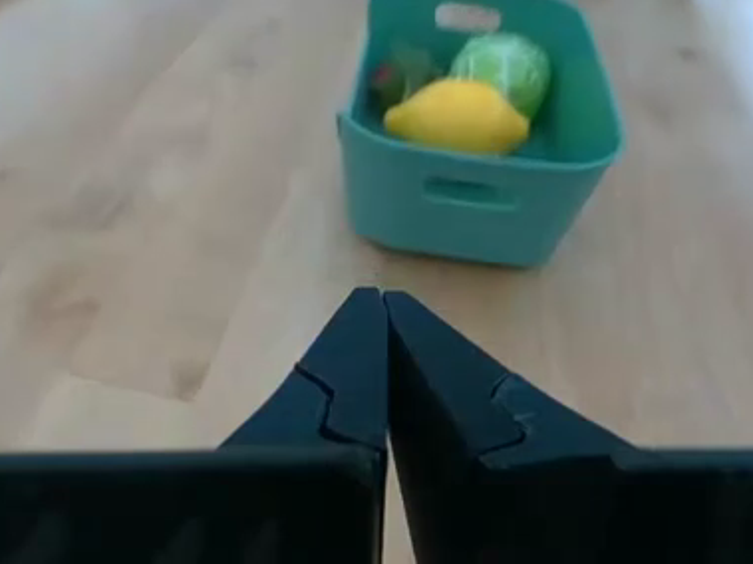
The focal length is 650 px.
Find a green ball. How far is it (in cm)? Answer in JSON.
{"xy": [503, 60], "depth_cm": 30.9}
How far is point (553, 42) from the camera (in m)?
0.324
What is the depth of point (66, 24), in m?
0.400
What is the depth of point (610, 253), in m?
0.269
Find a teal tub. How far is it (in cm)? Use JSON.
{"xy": [440, 203], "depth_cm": 23.5}
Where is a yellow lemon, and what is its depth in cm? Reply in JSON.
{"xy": [457, 116], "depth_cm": 27.7}
